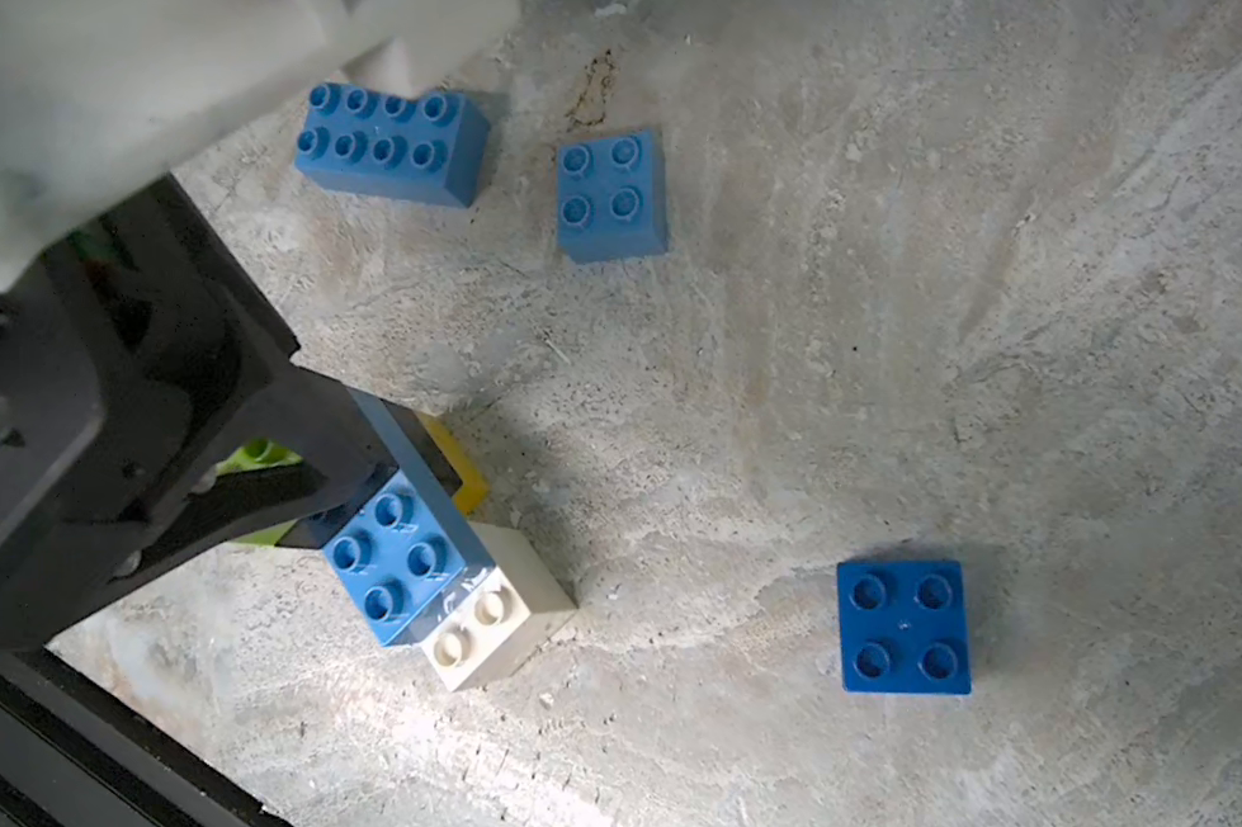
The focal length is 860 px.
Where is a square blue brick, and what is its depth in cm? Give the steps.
Position in the image: (902, 600)
Edge pixels: (839, 629), (966, 627)
Size in the image = sqrt((966 - 839)^2 + (629 - 627)^2) = 127 px
Actual size: about 3.2 cm
Depth = focal length * actual size / size in the image = 860 * 3.2 / 127 = 21.7 cm
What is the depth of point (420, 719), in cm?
27.7
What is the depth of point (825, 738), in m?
0.244
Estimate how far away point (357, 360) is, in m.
0.302
